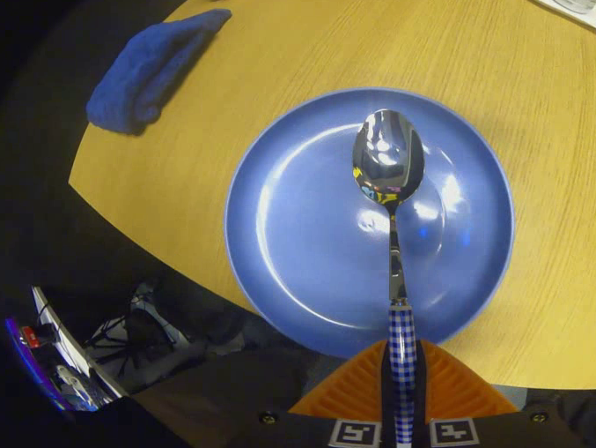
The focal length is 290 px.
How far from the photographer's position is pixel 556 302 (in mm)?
155

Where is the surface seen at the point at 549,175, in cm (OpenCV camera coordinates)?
(19.1, -4.8, 15.9)

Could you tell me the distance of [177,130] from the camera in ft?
1.001

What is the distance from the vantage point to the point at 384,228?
20.5 centimetres

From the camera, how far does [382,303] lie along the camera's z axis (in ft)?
0.662

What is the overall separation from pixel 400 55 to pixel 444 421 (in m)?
0.290

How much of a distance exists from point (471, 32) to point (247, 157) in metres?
0.244

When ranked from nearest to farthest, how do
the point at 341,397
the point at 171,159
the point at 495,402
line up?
the point at 495,402 → the point at 341,397 → the point at 171,159

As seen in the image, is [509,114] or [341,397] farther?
[509,114]

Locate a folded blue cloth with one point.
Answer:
(149, 70)

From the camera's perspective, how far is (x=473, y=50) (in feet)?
0.598

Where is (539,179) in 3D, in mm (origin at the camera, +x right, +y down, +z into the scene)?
(182, -44, 164)

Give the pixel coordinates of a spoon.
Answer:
(389, 159)

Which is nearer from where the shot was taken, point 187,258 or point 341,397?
point 341,397

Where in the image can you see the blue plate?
(294,238)

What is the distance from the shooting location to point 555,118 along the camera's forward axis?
0.154 meters

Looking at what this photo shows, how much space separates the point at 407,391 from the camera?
0.101 meters

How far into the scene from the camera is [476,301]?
0.159 m

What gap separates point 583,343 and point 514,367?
0.074 metres

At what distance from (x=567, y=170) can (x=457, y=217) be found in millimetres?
112
